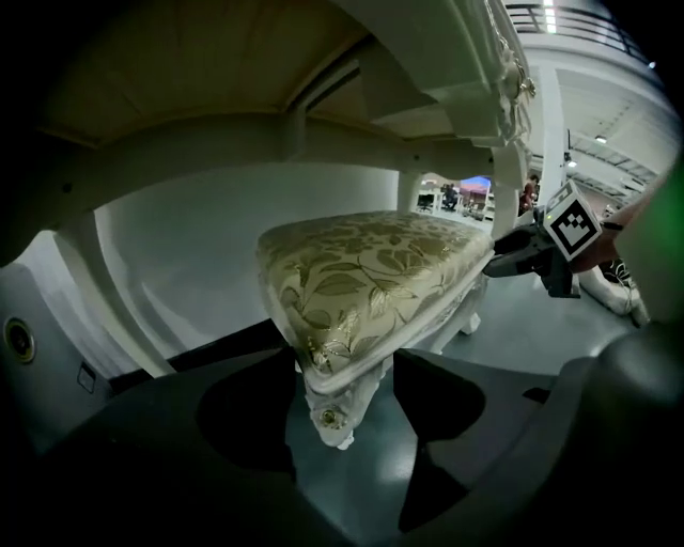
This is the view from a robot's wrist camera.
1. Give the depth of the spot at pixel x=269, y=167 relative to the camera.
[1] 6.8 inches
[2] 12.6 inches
2
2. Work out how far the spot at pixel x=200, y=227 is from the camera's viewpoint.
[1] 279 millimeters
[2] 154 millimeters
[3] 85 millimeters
1
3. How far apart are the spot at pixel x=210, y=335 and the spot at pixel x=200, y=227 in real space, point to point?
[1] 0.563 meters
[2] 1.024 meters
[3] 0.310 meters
3
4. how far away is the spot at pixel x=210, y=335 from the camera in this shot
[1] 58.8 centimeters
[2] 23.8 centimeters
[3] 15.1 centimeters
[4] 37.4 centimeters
4
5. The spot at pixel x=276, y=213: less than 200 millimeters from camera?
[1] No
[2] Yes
1
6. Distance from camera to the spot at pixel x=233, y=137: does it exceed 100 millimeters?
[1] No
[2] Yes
2
